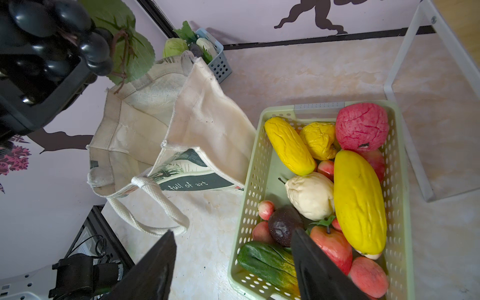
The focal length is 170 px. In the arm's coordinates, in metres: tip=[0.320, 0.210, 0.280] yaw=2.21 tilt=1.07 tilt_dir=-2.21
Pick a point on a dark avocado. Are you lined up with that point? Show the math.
Dark avocado: pixel (283, 224)
Going straight down, the gripper lands at: (300, 243)
Error right in the picture: about -0.012 m
Error up in the picture: about 0.024 m
Picture right, in the arm's axes = (cos(yaw), sin(yaw)) = (cos(2.21), sin(2.21)) = (-0.597, 0.803)
Picture up, in the arm's axes = (-sin(yaw), cos(yaw)) = (-0.803, -0.597)
Move = error right * picture right + error up * picture up = -0.012 * (-0.597, 0.803) + 0.024 * (-0.803, -0.597) = (-0.012, -0.024) m
Goal = tip + move = (0.320, 0.210) + (-0.012, -0.024) = (0.308, 0.186) m
Distance to move = sqrt((-0.012)^2 + (-0.024)^2) = 0.027 m
Lined up (within 0.02 m)? 0.027 >= 0.02, so no
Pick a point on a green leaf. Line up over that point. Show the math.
Green leaf: pixel (131, 52)
Going straight down, the gripper lands at: (300, 243)
Error right in the picture: about -0.094 m
Error up in the picture: about 0.165 m
Picture right, in the arm's axes = (cos(yaw), sin(yaw)) = (cos(2.21), sin(2.21)) = (-0.597, 0.803)
Picture up, in the arm's axes = (-sin(yaw), cos(yaw)) = (-0.803, -0.597)
Move = error right * picture right + error up * picture up = -0.094 * (-0.597, 0.803) + 0.165 * (-0.803, -0.597) = (-0.076, -0.174) m
Goal = tip + move = (0.320, 0.210) + (-0.076, -0.174) = (0.244, 0.036) m
Distance to move = sqrt((-0.076)^2 + (-0.174)^2) = 0.190 m
Lined up before the move (within 0.02 m)? 0.190 >= 0.02, so no
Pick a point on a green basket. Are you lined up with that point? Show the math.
Green basket: pixel (249, 182)
Going straight down, the gripper lands at: (300, 243)
Error right in the picture: about -0.058 m
Error up in the picture: about 0.091 m
Picture right, in the arm's axes = (cos(yaw), sin(yaw)) = (cos(2.21), sin(2.21)) = (-0.597, 0.803)
Picture up, in the arm's axes = (-sin(yaw), cos(yaw)) = (-0.803, -0.597)
Move = error right * picture right + error up * picture up = -0.058 * (-0.597, 0.803) + 0.091 * (-0.803, -0.597) = (-0.038, -0.101) m
Goal = tip + move = (0.320, 0.210) + (-0.038, -0.101) = (0.282, 0.109) m
Distance to move = sqrt((-0.038)^2 + (-0.101)^2) = 0.108 m
Lined up (within 0.02 m)? 0.108 >= 0.02, so no
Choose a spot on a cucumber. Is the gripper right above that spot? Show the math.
Cucumber: pixel (267, 262)
Going straight down, the gripper lands at: (300, 243)
Error right in the picture: about -0.042 m
Error up in the picture: about -0.023 m
Picture right, in the arm's axes = (cos(yaw), sin(yaw)) = (cos(2.21), sin(2.21)) = (-0.597, 0.803)
Picture up, in the arm's axes = (-sin(yaw), cos(yaw)) = (-0.803, -0.597)
Move = error right * picture right + error up * picture up = -0.042 * (-0.597, 0.803) + (-0.023) * (-0.803, -0.597) = (0.044, -0.020) m
Goal = tip + move = (0.320, 0.210) + (0.044, -0.020) = (0.364, 0.190) m
Distance to move = sqrt(0.044^2 + (-0.020)^2) = 0.048 m
Lined up (within 0.02 m)? 0.048 >= 0.02, so no
